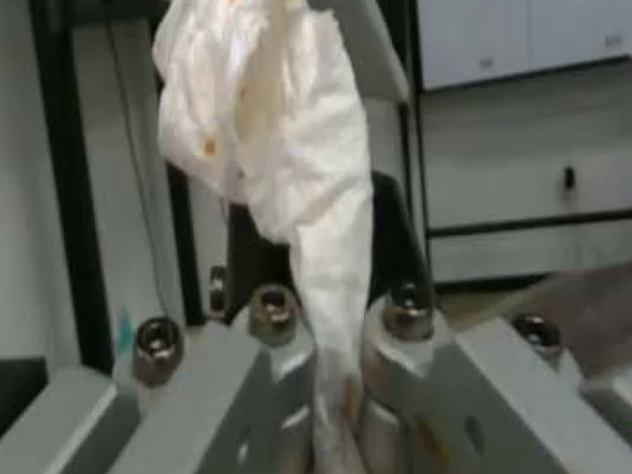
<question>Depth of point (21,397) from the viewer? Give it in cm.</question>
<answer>The depth is 66.3 cm.</answer>
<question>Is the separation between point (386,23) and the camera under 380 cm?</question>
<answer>Yes.</answer>
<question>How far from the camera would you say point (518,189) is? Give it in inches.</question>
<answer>Its depth is about 121.0 in.</answer>
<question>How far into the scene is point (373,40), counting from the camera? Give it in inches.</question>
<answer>Point (373,40) sits about 62.3 in away.</answer>
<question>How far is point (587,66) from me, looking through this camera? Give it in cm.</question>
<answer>Roughly 275.2 cm.</answer>
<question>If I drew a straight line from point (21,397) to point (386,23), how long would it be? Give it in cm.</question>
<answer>122.3 cm</answer>
